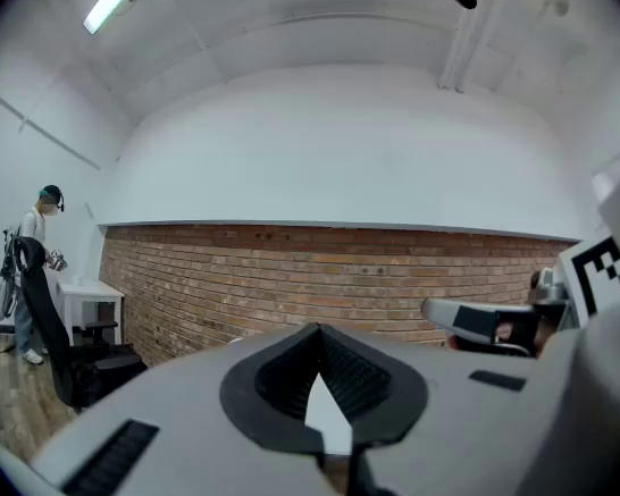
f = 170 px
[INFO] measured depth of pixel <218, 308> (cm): 99.1
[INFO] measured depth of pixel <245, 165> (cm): 99.2
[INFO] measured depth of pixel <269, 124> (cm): 103.8
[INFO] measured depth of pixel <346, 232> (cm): 96.5
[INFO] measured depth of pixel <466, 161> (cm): 74.2
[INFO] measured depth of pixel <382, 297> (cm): 86.5
